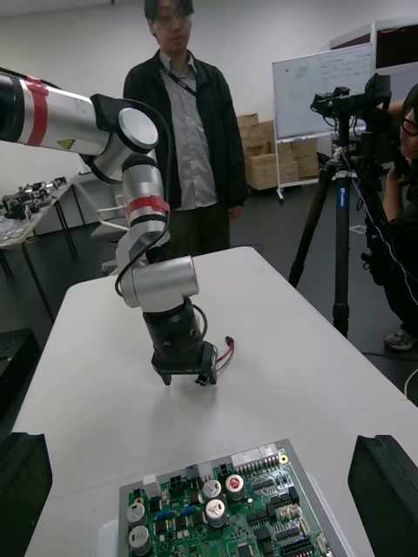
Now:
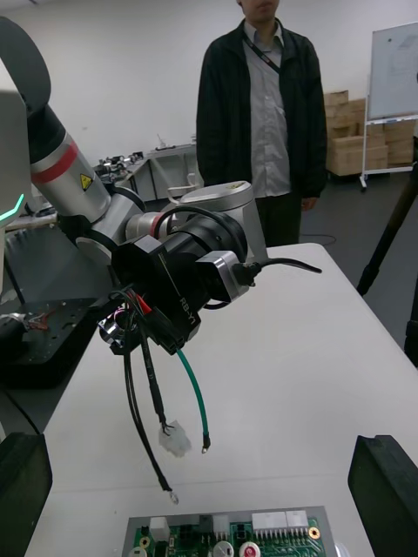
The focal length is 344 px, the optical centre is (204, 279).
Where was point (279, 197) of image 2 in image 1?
[207, 208]
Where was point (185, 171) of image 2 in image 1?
[111, 193]
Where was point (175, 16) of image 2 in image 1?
[87, 45]
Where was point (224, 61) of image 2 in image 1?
[145, 85]
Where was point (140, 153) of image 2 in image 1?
[63, 178]
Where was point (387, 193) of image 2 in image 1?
[302, 203]
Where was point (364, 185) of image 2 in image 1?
[281, 197]
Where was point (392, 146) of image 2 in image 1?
[300, 161]
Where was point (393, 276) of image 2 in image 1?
[316, 274]
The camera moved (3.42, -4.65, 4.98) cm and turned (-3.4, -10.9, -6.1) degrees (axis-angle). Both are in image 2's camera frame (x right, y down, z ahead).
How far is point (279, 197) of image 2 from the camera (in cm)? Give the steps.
Same point in image 1: (207, 208)
Lens distortion: small
With the camera's turn undone = (207, 208) rotated by (3.4, 10.9, 6.1) degrees = (283, 189)
Parallax in y = 189 - 197 = -8 px, too small to triangulate
Depth by eye ≈ 155.5 cm
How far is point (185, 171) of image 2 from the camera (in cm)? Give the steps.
Same point in image 1: (111, 193)
Lens distortion: small
With the camera's turn undone = (111, 193) rotated by (3.4, 10.9, 6.1) degrees = (188, 168)
Parallax in x = 188 - 185 = 3 px, too small to triangulate
Depth by eye ≈ 477.6 cm
